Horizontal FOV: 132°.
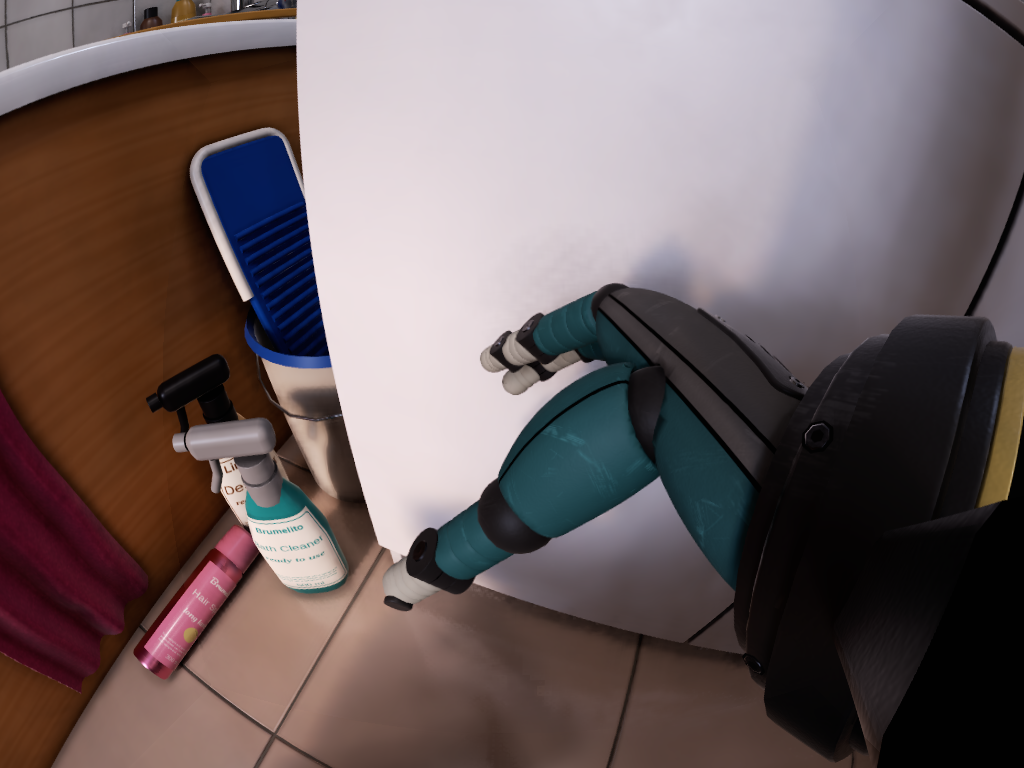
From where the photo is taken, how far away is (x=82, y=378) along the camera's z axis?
0.904 ft

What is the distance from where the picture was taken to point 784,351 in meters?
0.174

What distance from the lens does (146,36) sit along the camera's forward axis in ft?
0.665

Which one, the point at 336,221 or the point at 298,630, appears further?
the point at 298,630

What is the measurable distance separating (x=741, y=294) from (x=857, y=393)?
145 mm

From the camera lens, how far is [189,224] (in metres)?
0.357

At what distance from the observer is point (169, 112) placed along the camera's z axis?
0.908 feet

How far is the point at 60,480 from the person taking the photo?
0.247m

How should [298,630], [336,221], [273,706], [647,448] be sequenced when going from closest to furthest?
[647,448], [336,221], [273,706], [298,630]

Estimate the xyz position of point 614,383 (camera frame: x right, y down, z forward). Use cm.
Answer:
(1.9, 0.0, 7.9)

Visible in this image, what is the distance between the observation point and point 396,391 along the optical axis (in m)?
0.276

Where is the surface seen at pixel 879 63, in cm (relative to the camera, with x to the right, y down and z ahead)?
(13.2, -11.5, 9.0)

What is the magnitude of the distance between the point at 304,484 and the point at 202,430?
305 millimetres

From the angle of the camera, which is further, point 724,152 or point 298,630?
point 298,630

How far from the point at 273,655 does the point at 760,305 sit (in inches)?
21.71

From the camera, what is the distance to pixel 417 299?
0.226 metres

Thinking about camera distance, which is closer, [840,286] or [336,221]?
[840,286]

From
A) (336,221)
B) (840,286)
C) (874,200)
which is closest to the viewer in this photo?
(874,200)

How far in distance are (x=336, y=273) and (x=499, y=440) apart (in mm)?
139

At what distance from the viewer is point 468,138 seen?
0.166 meters

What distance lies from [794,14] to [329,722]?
61.4cm

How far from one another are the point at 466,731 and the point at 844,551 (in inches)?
18.82

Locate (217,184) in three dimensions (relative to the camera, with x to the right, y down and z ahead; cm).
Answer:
(-29.8, -20.2, 35.0)
